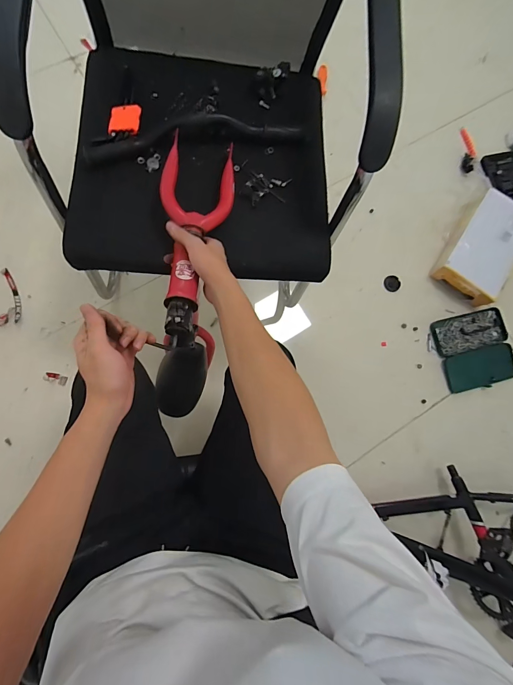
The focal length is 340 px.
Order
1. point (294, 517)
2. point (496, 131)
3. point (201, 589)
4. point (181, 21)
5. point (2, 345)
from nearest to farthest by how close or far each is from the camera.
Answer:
1. point (294, 517)
2. point (201, 589)
3. point (2, 345)
4. point (181, 21)
5. point (496, 131)

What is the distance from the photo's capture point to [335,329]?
3.792 feet

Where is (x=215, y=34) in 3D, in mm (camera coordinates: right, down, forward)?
(-150, -1099, 1213)

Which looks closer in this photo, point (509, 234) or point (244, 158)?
point (244, 158)

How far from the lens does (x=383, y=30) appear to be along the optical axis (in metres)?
0.476

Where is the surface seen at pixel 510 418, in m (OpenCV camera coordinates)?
(1.020, 0.308, 1.436)

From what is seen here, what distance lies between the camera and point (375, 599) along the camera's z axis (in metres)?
0.221

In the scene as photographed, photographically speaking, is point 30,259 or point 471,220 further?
point 471,220

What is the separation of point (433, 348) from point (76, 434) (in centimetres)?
111.9

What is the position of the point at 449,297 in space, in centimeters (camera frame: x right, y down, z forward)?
(64.3, -15.0, 118.2)

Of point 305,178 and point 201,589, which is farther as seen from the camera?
point 305,178

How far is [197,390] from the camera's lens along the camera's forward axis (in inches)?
30.01

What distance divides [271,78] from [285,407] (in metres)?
0.638

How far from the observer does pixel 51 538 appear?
29.9 centimetres

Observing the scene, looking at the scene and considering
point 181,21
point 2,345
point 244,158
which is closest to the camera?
point 244,158

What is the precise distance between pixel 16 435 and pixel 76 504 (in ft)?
2.547

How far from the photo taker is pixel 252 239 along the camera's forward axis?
0.626 metres

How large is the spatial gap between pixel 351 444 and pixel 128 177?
0.962m

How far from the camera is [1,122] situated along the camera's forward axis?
417 mm

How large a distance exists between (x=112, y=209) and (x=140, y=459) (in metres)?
0.434

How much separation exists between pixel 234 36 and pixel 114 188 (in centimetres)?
104.3

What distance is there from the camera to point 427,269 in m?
1.186

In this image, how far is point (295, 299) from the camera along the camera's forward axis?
36.95 inches
